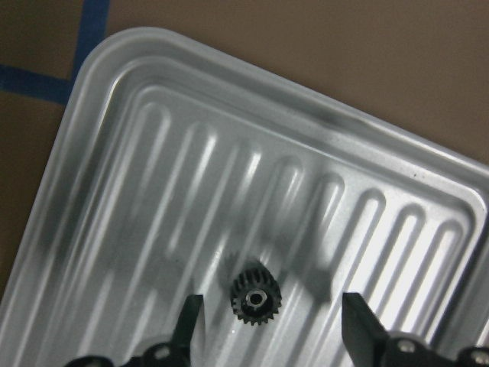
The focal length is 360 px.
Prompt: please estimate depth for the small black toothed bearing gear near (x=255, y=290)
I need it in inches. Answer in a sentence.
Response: From the viewpoint of this photo, the small black toothed bearing gear near (x=255, y=290) is 6.0 in away.

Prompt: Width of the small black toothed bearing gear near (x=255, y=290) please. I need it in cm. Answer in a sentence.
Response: The width of the small black toothed bearing gear near (x=255, y=290) is 2.2 cm.

